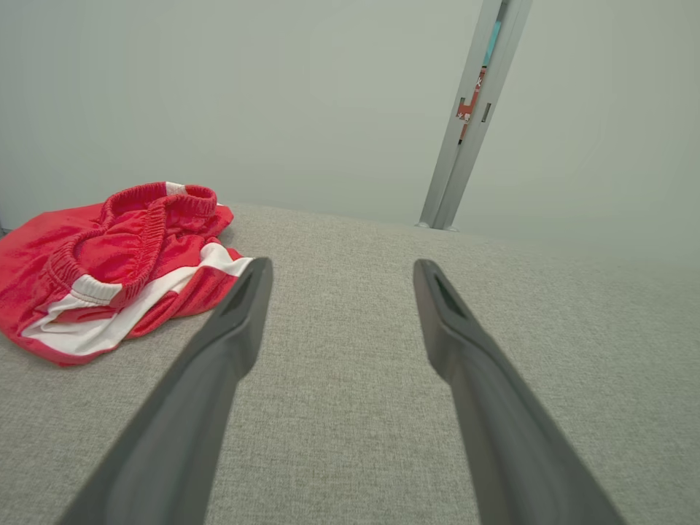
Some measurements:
> Where in the image do you see a crumpled red garment, and how far from the camera (in centimetres)?
(106, 269), 23.3 cm
> distance camera the spot at (481, 160)
In centimetres, please.
approx. 72.2 cm
